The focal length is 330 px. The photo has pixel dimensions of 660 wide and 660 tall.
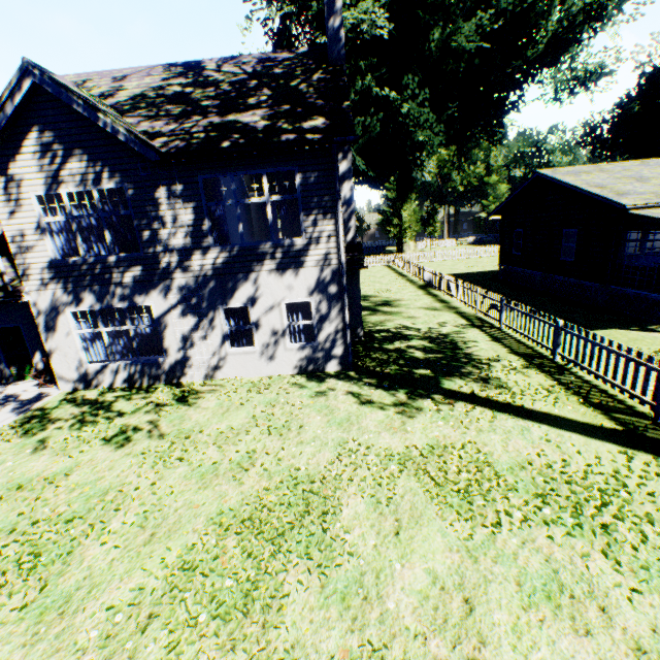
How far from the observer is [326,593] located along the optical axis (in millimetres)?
4309

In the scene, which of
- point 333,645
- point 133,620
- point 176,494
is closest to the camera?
point 333,645

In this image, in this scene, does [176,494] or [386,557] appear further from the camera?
[176,494]

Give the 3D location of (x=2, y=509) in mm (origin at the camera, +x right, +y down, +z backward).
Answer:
(-6217, 3417, -6266)

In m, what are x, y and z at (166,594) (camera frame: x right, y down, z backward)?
(-2.22, 3.59, -4.47)

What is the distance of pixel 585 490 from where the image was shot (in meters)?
5.51

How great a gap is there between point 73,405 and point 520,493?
40.0 feet

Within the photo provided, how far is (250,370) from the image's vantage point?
1120cm

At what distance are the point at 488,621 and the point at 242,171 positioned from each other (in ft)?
34.8

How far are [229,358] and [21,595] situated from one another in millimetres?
7081

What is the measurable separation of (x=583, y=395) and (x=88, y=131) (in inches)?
587

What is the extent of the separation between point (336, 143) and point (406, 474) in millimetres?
8278

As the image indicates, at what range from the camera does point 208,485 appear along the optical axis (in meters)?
6.42

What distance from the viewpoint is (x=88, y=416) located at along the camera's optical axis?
9.59m

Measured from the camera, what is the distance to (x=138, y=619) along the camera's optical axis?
421 cm

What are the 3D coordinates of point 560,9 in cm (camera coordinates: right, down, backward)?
(2294, -3187, -3284)

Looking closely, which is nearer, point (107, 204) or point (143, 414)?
point (143, 414)

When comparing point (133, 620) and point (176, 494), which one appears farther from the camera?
point (176, 494)

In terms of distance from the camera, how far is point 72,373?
446 inches

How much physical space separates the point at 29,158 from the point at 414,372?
1290cm

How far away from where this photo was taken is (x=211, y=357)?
11.1 metres

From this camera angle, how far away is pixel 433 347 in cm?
1249

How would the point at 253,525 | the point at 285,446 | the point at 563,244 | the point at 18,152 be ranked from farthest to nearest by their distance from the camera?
the point at 563,244, the point at 18,152, the point at 285,446, the point at 253,525
